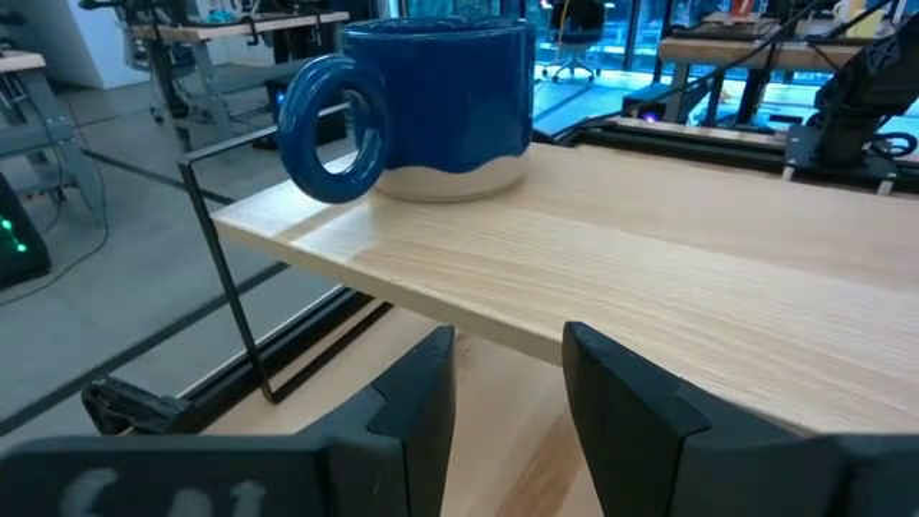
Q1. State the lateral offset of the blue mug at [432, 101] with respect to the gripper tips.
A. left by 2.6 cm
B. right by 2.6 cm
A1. A.

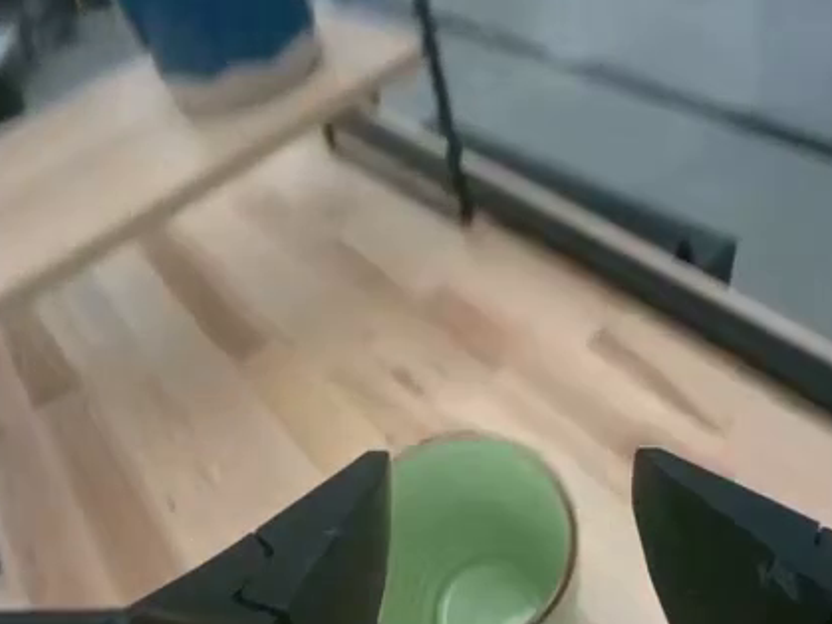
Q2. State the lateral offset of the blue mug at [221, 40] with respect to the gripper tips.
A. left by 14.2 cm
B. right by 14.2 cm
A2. A.

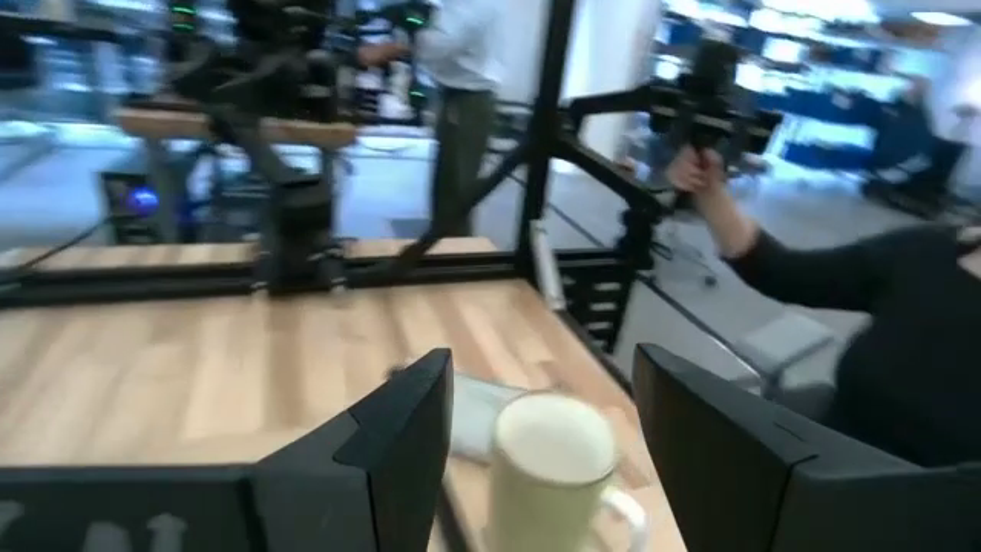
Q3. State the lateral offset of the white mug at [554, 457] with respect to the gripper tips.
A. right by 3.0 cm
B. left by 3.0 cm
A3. A.

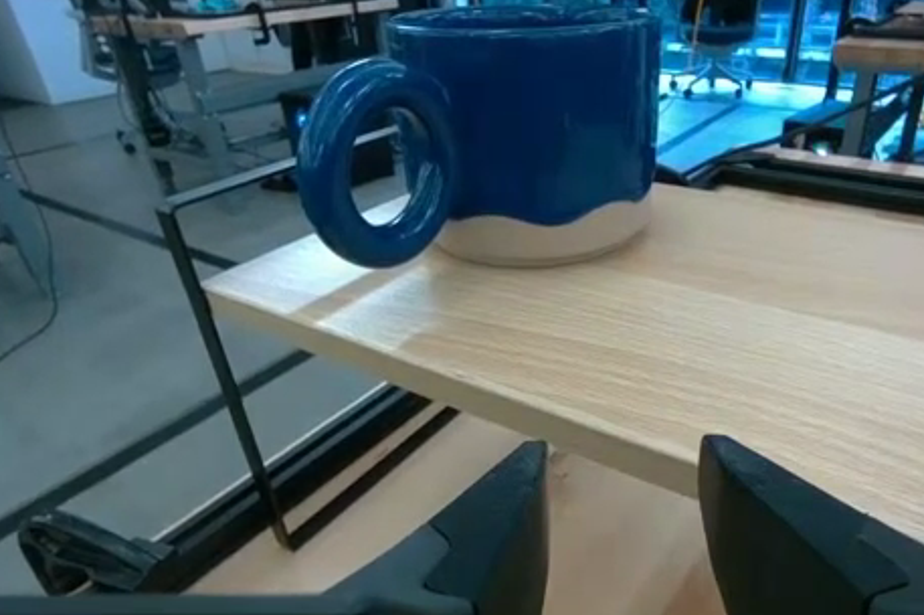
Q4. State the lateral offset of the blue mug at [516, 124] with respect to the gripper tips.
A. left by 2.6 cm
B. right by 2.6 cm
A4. A.

